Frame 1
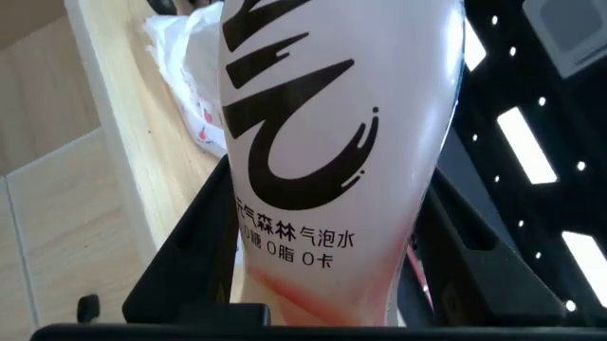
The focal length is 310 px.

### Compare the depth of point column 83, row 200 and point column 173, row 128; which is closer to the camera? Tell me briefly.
Point column 83, row 200 is nearer.

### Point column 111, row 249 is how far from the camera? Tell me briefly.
306 mm.

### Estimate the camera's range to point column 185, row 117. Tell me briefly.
Looks like 498 mm.

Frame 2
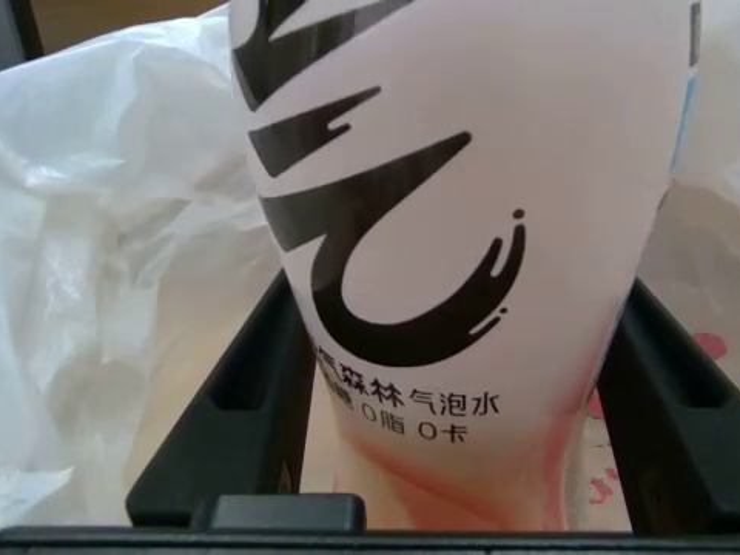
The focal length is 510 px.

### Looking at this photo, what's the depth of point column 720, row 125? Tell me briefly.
Maybe 147 mm.

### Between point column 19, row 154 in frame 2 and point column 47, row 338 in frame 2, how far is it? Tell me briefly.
It's about 43 mm.

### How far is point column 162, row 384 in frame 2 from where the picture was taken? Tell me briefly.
Its depth is about 151 mm.

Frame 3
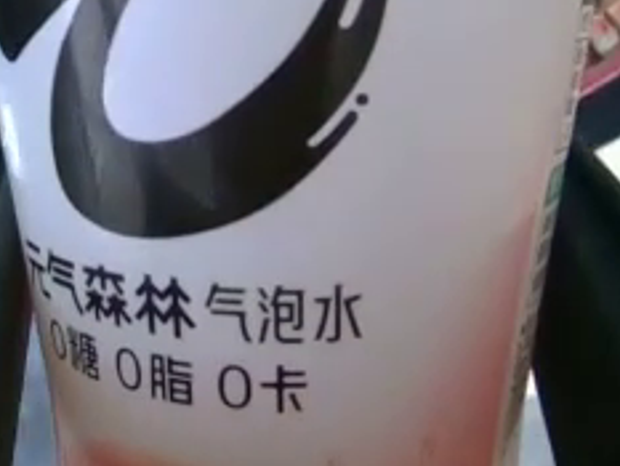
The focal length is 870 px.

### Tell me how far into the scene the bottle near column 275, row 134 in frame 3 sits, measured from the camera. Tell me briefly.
It's about 74 mm away.

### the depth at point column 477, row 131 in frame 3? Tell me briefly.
The depth is 78 mm.

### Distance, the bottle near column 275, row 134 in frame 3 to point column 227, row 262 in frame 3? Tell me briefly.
I get 13 mm.

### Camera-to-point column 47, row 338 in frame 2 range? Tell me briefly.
107 mm.

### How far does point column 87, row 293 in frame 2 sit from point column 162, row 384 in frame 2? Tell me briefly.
Close to 39 mm.

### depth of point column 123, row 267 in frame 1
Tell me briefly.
301 mm or so.

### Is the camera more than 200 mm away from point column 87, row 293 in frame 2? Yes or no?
No.

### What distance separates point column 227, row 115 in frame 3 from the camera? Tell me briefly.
Point column 227, row 115 in frame 3 sits about 74 mm away.

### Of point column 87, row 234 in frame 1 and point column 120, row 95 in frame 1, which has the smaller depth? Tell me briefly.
Looks like point column 87, row 234 in frame 1.

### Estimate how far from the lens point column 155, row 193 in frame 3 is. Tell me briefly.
77 mm, roughly.

